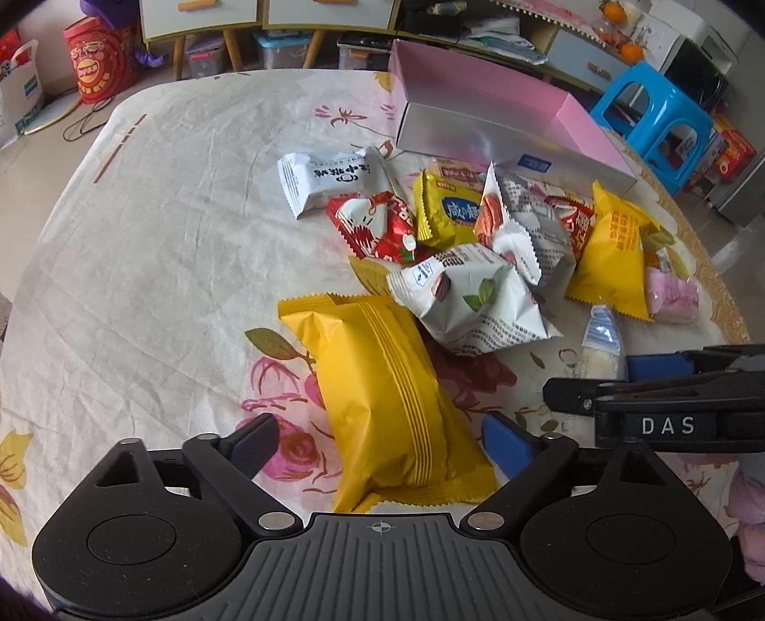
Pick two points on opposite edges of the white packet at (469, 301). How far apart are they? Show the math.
Actual size ≈ 5.4 cm
Edge pixels: (448, 250), (491, 351)
Size in pixels = √((491 − 448)² + (351 − 250)²) = 110 px
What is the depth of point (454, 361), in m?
0.191
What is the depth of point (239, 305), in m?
0.186
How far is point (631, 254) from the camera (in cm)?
20.3
